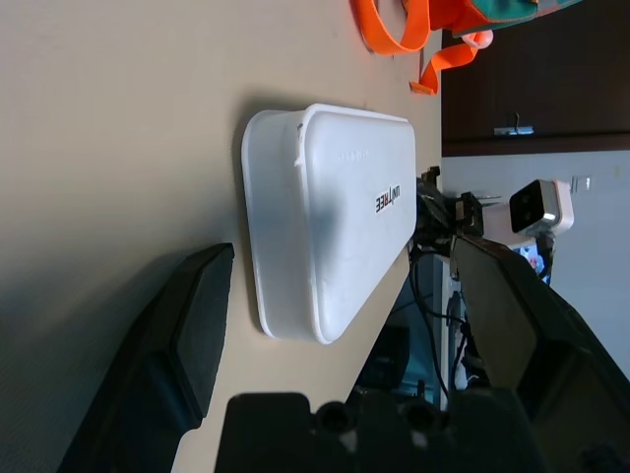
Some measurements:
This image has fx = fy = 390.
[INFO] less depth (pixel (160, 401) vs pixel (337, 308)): Pixel (160, 401)
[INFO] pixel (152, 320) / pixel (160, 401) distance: 1.7 centimetres
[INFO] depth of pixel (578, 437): 6.9 centimetres
